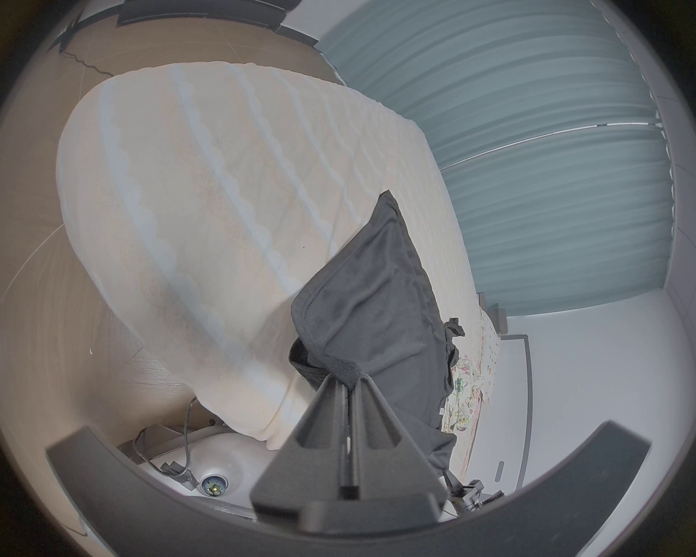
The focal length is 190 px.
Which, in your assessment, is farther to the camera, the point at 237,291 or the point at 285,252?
the point at 285,252

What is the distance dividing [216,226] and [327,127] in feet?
0.812

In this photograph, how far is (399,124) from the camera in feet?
1.960

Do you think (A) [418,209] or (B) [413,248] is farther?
(A) [418,209]

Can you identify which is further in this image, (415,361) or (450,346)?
(450,346)

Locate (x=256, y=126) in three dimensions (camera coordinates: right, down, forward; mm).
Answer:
(-100, -167, 159)

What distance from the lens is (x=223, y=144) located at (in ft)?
0.436

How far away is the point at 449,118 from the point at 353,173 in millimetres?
1513

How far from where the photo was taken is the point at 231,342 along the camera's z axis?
12.9 cm

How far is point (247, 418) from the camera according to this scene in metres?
0.136

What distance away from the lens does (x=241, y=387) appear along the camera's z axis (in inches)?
5.14

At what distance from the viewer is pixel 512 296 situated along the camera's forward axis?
1.617 meters

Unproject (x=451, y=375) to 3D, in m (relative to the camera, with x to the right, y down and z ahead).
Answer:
(0.322, 0.301, 0.502)

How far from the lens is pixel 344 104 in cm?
30.4

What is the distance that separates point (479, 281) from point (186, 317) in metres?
2.233

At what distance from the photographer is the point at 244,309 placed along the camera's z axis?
0.141 meters

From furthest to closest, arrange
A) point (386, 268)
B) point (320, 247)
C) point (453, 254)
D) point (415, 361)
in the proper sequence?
1. point (453, 254)
2. point (415, 361)
3. point (386, 268)
4. point (320, 247)

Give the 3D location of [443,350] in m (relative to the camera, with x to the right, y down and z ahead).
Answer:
(0.264, 0.198, 0.469)

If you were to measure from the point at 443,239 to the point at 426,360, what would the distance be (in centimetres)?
49.8

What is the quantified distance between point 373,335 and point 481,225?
1.724m

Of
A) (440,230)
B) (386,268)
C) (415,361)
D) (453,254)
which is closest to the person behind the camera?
(386,268)

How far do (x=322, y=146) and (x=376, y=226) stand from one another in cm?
14.7

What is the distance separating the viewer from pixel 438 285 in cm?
53.1
